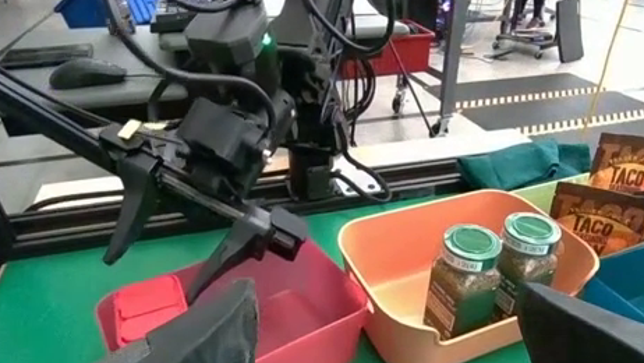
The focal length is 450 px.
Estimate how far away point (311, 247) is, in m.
0.417
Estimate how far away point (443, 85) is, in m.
2.648
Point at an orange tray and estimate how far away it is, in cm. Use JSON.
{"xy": [389, 242], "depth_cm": 44.5}
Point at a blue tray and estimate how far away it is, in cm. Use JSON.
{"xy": [637, 268], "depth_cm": 42.4}
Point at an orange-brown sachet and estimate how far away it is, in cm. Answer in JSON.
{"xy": [600, 212], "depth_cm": 40.6}
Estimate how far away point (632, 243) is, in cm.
41.3
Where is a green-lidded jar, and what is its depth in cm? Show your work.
Location: (460, 305)
Endpoints: (431, 277), (495, 287)
Size in the image = sqrt((495 - 431)^2 + (287 - 277)^2) = 65 px
Physical size ≈ 4.9 cm
Depth = focal length * physical size / size in the image = 450 * 4.9 / 65 = 33.9 cm
